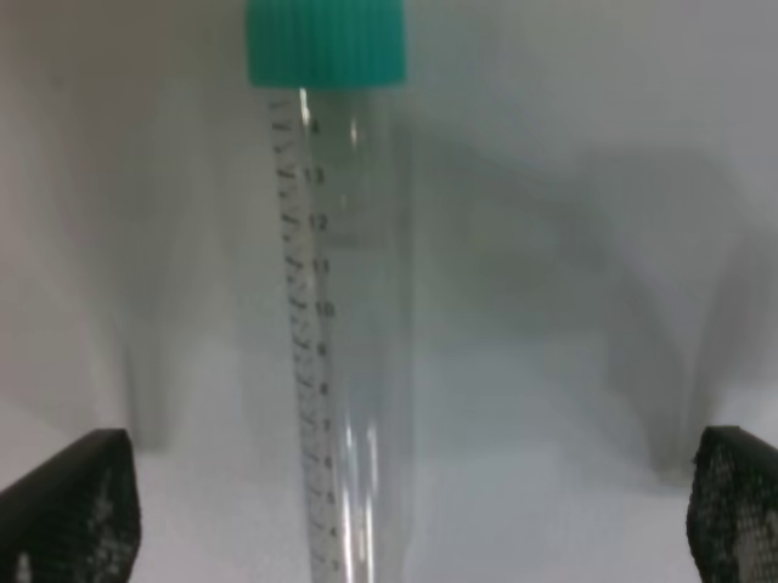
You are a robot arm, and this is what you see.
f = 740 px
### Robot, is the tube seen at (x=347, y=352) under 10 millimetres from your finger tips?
no

